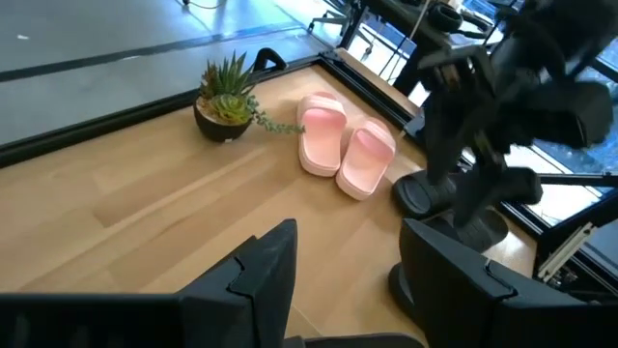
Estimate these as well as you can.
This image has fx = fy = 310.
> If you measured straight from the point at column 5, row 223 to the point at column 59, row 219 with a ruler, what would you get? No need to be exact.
5cm
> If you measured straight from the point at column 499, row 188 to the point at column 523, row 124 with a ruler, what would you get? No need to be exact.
6cm
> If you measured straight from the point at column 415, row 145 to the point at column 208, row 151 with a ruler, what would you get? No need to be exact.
53cm
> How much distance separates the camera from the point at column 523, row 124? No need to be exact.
29cm
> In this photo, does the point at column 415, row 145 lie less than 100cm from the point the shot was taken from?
yep
